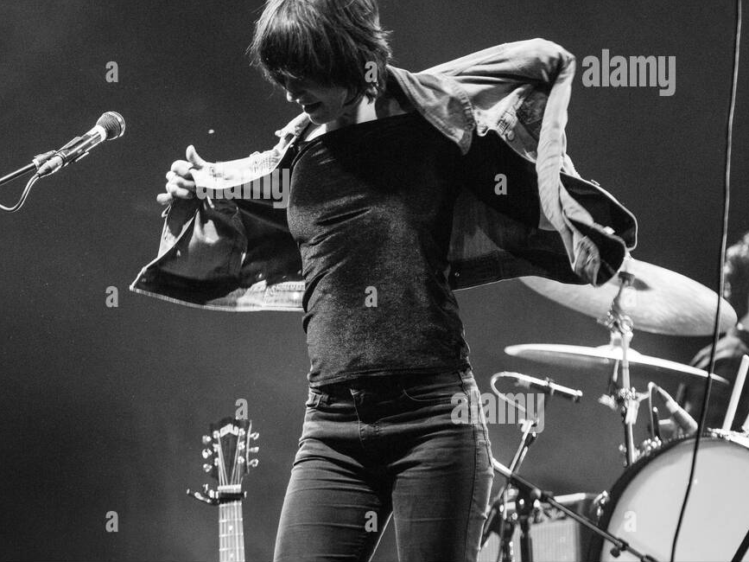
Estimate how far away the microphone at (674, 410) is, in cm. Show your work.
Opposite edges: (648, 383), (696, 431)
Real size parallel to the image plane ≈ 20.1 cm
Size in pixels = √((696 − 648)² + (431 − 383)²) = 68 px
Focal length ≈ 1090 px
Distance = focal length × real size ÷ size in pixels = 1090 × 20.1 ÷ 68 = 322.2 cm
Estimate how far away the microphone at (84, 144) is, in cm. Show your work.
Opposite edges: (34, 168), (124, 118)
Real size parallel to the image plane ≈ 31.5 cm
Size in pixels = √((124 − 34)² + (168 − 118)²) = 103 px
Distance = focal length × real size ÷ size in pixels = 1090 × 31.5 ÷ 103 = 333.3 cm
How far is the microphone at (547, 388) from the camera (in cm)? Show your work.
Opposite edges: (501, 376), (583, 394)
Real size parallel to the image plane ≈ 25.2 cm
Size in pixels = √((583 − 501)² + (394 − 376)²) = 84 px
Distance = focal length × real size ÷ size in pixels = 1090 × 25.2 ÷ 84 = 327.0 cm
